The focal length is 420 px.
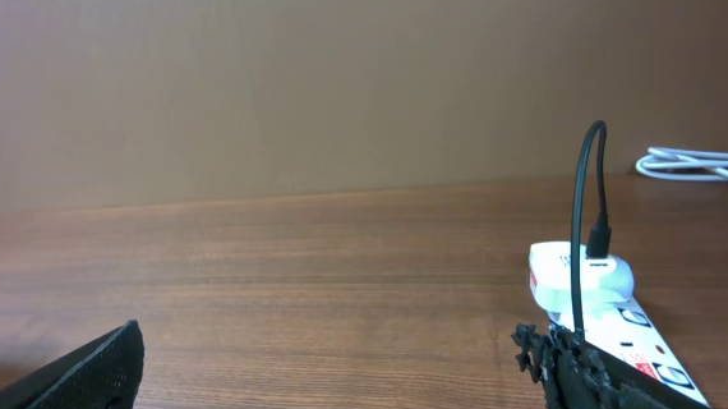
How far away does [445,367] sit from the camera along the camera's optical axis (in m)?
0.324

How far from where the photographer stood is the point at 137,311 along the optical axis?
42.9 centimetres

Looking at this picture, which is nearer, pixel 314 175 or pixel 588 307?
pixel 588 307

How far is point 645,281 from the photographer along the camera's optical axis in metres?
0.388

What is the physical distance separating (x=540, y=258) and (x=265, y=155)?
424 mm

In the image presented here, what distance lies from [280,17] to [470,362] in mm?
473

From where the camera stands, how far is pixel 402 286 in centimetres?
41.9

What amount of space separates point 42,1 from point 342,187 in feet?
1.675

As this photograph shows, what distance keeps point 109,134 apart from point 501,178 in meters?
0.621

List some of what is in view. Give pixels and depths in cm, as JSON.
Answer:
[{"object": "socket", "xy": [590, 286], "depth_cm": 32.0}]

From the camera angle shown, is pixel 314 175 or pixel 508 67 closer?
pixel 508 67

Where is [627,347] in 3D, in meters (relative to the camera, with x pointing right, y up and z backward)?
(0.181, -0.098, -0.293)

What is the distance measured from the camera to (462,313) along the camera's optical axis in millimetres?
376

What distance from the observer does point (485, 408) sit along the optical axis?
0.290 m

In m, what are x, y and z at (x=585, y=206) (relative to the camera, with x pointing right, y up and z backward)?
(0.273, -0.002, -0.523)

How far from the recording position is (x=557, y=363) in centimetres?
9.1

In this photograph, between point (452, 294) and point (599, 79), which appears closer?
point (452, 294)

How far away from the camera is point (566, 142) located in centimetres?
58.6
